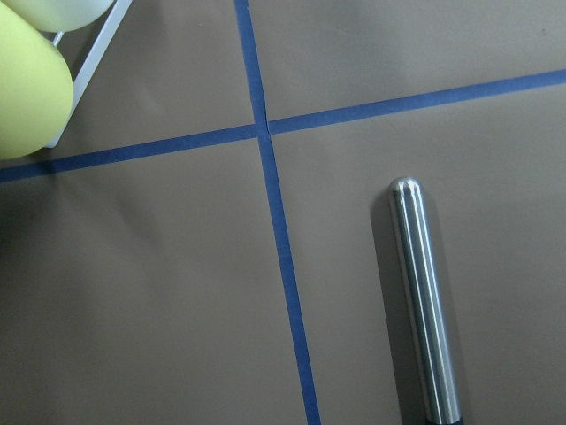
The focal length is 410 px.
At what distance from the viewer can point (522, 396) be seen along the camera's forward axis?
306mm

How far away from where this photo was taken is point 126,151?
29.8 cm

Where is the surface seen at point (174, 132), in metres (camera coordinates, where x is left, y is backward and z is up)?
(0.078, -0.296, 0.059)

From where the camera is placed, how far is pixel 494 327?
0.993ft

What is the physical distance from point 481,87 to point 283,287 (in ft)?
0.659

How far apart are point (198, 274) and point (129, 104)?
132mm

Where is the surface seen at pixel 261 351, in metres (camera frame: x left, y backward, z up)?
(0.017, -0.307, -0.102)

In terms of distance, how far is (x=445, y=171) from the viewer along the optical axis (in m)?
0.295

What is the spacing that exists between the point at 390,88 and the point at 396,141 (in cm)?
3.8

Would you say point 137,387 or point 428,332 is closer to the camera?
point 428,332

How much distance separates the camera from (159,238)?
0.302m

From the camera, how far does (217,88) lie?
0.963 ft

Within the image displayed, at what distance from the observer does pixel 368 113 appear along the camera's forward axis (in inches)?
11.56

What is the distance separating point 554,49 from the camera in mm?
287

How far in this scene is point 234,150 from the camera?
0.297m

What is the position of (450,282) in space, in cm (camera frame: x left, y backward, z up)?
(-12.2, -30.1, -4.9)

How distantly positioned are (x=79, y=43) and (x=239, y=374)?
0.871ft

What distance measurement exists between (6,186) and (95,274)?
9.1 centimetres

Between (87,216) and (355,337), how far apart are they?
217 mm
